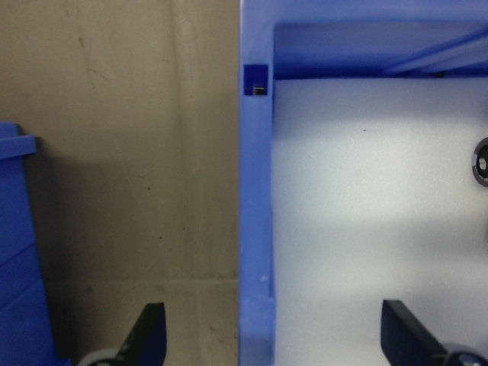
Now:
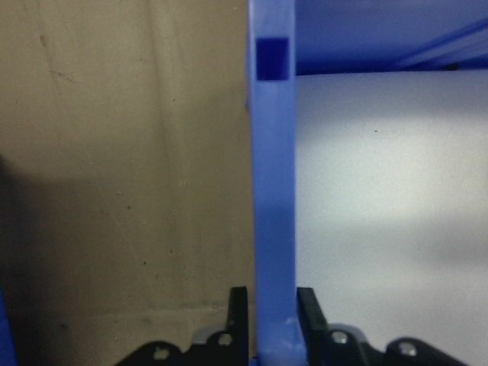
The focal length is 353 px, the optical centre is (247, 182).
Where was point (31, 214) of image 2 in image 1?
[66, 191]
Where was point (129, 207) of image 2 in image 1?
[148, 188]
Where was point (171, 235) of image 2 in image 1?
[184, 214]
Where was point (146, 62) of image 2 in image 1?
[168, 63]
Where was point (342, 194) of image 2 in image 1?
[334, 185]
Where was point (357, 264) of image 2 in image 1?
[345, 247]
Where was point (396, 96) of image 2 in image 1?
[384, 100]
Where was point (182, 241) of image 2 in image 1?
[193, 219]
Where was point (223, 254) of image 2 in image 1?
[228, 232]
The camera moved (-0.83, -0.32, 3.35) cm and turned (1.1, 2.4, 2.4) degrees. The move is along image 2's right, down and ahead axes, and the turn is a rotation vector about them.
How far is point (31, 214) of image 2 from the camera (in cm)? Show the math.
Match in image 1: (66, 191)
Lens distortion: small
With the camera's turn undone = (66, 191) rotated by (-1.1, -2.4, -2.4) degrees = (47, 206)
Shift in x = 47 - 31 = 16 px
Pixels from centre = 47 - 247 = -200 px
Depth = (focal length * move right - pixels from centre * move ahead) / shift = (353 * (-0.83) - (-200) * 3.35) / 16 = (-292.99 - (-670)) / 16 = 377.01 / 16 = 23.6 cm
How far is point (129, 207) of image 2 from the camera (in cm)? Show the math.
Match in image 1: (148, 188)
Lens distortion: small
With the camera's turn undone = (148, 188) rotated by (-1.1, -2.4, -2.4) degrees = (132, 199)
Shift in y = 199 - 207 = -8 px, too small to triangulate
Depth ~ 23.5 cm
